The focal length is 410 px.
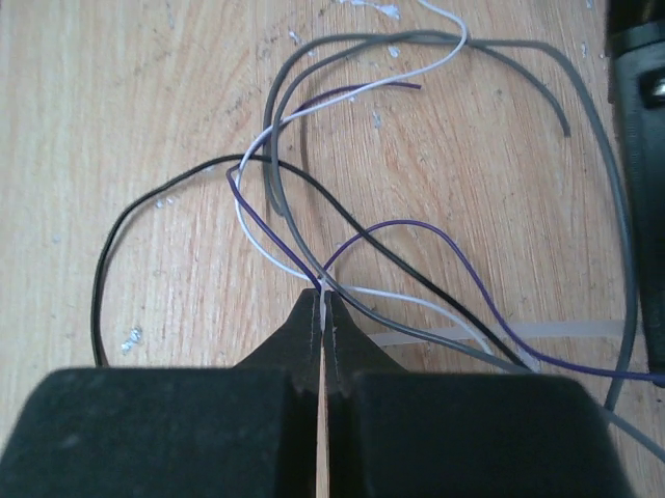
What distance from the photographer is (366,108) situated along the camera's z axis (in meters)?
0.198

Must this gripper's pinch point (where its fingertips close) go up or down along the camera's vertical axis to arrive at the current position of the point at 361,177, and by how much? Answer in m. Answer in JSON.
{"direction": "up", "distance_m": 0.052}

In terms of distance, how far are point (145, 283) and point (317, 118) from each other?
0.111m

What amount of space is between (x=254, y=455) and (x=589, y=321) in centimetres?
18.3

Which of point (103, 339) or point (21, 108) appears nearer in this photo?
point (103, 339)

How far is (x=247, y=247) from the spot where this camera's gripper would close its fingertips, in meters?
0.054

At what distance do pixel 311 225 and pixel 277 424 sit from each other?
15.4cm

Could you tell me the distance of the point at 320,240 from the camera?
0.185m

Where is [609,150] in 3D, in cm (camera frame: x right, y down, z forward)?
(12.8, -4.7, 18.8)

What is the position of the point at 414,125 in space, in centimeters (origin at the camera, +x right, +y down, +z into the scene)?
(3.8, -6.1, 19.5)

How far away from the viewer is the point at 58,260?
0.188 metres

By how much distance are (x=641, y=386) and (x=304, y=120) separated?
0.187 meters

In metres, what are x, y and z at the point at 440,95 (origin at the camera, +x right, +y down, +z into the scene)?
(0.051, -0.076, 0.198)

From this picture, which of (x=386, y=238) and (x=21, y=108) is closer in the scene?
(x=386, y=238)

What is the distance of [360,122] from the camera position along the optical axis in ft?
0.644

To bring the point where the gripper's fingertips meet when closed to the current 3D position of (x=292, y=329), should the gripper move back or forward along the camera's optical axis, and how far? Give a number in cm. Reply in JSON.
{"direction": "back", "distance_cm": 4.7}

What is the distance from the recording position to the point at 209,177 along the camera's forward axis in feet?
0.634

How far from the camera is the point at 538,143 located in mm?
191

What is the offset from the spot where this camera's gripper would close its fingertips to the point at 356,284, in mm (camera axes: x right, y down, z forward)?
(15, -3, 31)

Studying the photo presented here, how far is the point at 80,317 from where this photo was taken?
0.596 ft

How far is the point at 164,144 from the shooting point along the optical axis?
0.649 feet

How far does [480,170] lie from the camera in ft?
0.620

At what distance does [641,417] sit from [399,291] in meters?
0.110

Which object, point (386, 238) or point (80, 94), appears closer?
point (386, 238)
